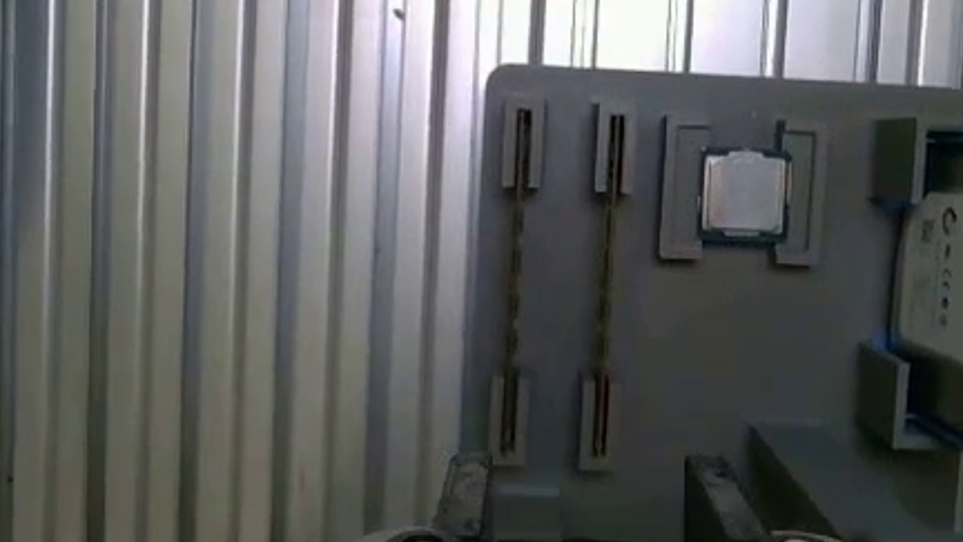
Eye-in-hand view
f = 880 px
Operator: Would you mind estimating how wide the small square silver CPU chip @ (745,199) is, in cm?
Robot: Approximately 3.3 cm.
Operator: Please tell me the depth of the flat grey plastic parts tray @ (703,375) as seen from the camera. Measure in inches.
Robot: That's 14.3 in.
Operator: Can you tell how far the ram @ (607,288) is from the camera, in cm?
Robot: Estimated at 35.8 cm.
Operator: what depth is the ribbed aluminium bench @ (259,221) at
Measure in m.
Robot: The ribbed aluminium bench @ (259,221) sits about 0.367 m away.
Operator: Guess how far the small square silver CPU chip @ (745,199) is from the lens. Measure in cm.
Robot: The camera is 34.8 cm from the small square silver CPU chip @ (745,199).
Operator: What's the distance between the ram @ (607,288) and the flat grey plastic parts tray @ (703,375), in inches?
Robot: About 2.2 in, straight-line.
